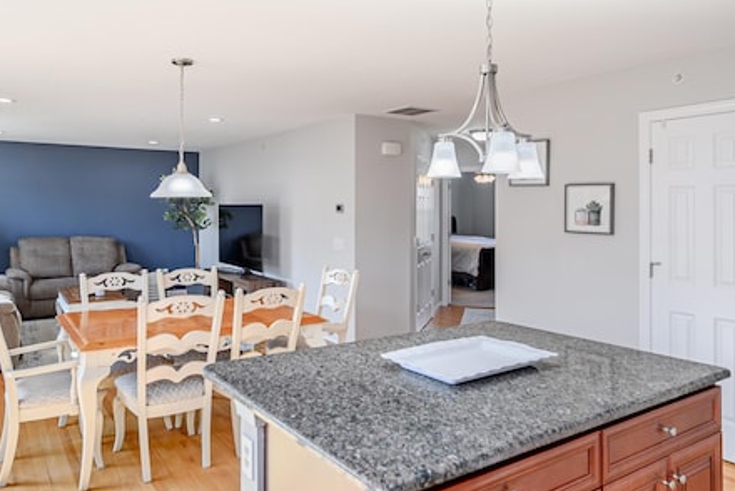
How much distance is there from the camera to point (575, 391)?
5.84 ft

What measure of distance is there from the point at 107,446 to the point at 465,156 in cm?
723

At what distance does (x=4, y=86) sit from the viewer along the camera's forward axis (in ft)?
12.8

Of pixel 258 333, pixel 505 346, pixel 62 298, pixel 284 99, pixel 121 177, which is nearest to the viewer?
pixel 505 346

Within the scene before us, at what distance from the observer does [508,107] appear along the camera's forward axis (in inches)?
182

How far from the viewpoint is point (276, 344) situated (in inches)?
142

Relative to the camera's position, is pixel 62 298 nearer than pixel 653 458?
No

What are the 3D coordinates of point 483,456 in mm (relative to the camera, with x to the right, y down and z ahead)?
(259, 476, 1342)

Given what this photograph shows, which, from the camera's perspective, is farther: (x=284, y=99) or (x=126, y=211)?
(x=126, y=211)

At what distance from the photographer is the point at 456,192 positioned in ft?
40.0

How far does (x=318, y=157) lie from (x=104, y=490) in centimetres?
383

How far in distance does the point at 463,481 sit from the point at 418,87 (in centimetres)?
335

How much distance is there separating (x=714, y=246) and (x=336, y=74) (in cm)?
251

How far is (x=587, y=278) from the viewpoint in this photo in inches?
159

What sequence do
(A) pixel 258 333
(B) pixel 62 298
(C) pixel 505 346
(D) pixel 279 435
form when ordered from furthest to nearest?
(B) pixel 62 298
(A) pixel 258 333
(C) pixel 505 346
(D) pixel 279 435

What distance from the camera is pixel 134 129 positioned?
20.4 ft

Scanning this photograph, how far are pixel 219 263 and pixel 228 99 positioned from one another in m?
3.65

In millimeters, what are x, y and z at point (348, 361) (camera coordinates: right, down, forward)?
(-74, 410, 2041)

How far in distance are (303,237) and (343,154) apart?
1.18 meters

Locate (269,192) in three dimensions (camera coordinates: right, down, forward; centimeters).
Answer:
(-123, -66, 689)

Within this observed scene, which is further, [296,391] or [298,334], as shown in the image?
[298,334]

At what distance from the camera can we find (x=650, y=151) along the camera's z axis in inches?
143

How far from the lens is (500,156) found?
1.89 metres
